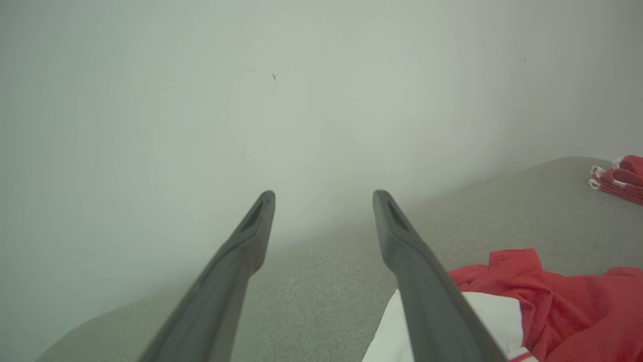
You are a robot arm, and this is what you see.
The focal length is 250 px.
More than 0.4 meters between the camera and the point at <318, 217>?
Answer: yes
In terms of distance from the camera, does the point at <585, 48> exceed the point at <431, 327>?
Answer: yes
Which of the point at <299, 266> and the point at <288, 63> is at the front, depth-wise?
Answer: point at <299, 266>
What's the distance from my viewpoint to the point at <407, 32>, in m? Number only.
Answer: 0.44
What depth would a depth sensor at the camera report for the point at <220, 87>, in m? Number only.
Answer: 0.39
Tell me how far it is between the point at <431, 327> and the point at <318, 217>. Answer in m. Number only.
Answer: 0.48
